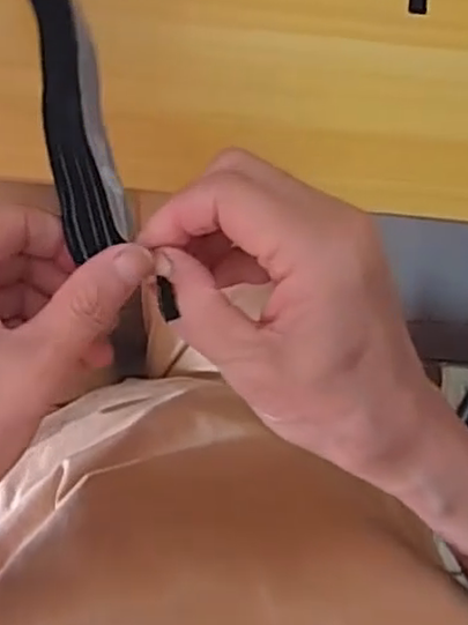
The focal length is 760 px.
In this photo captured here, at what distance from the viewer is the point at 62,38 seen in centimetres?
29.6

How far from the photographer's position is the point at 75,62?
29.0 centimetres

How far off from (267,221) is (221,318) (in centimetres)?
3.4

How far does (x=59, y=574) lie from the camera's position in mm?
287

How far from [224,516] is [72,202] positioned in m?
0.144

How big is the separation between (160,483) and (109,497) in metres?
0.025

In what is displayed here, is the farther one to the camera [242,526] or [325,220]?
[242,526]

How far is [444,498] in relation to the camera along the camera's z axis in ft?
0.860

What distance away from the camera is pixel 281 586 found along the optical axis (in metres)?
0.282

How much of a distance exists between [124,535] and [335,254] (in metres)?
0.150

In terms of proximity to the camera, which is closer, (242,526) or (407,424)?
(407,424)

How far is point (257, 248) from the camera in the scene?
0.759 feet

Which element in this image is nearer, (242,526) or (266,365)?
(266,365)

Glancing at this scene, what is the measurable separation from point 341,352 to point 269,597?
10.0 centimetres

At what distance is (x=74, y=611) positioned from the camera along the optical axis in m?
0.268

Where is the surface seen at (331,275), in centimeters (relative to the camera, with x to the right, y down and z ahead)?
(2.8, -1.1, 22.4)

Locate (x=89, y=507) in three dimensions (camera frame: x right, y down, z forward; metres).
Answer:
(-0.061, 0.082, 0.321)

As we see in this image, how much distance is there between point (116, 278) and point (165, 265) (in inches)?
0.69

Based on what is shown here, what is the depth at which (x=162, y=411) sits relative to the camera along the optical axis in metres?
0.401

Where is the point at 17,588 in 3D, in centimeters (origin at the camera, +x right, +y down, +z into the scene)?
(-8.2, 10.4, 28.8)

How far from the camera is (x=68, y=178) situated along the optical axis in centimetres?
26.8
